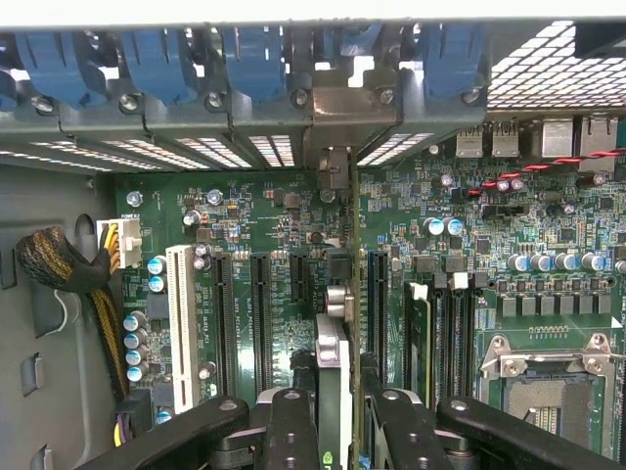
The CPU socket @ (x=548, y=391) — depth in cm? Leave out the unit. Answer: 21.1
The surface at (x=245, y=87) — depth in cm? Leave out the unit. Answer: 8.4
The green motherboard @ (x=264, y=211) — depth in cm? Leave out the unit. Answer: 20.2
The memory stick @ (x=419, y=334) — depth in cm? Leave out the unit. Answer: 19.6
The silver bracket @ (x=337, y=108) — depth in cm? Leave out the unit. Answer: 9.3
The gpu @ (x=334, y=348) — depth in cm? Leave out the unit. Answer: 13.3
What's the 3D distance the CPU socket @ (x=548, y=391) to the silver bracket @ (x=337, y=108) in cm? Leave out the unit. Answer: 20.7
